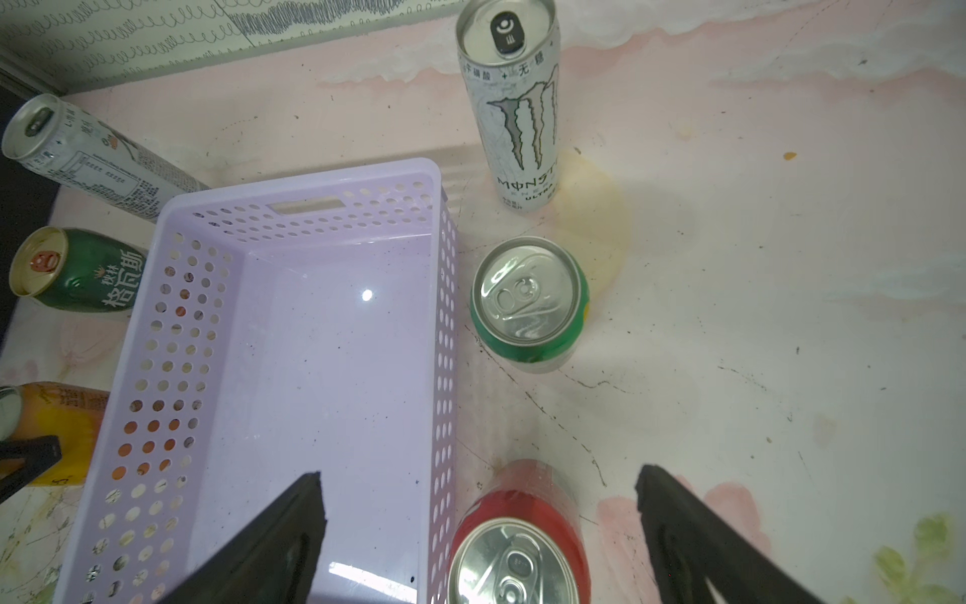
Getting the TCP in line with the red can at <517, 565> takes 16 mm to the right and 70 mm down.
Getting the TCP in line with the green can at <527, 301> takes 24 mm to the right and 9 mm up.
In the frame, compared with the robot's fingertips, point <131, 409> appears higher.
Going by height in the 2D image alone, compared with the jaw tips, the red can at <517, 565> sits lower.
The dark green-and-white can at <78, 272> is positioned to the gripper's left.
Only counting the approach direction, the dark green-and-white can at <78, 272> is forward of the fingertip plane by 177 mm.
